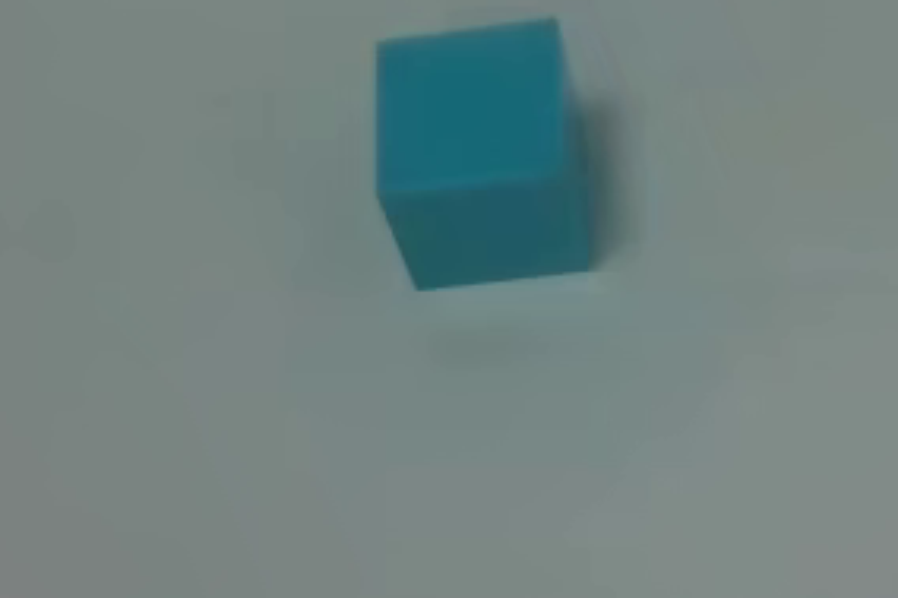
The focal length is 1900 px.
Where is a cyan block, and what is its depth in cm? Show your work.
Location: (482, 131)
Endpoints: (463, 33), (496, 281)
Span in pixels = √((496 − 463)² + (281 − 33)²) = 250 px
Actual span ≈ 5.4 cm
Depth = focal length × actual span ÷ span in pixels = 1900 × 5.4 ÷ 250 = 41.0 cm
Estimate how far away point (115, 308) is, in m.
0.428
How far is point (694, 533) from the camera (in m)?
0.372
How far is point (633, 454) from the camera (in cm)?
38.4
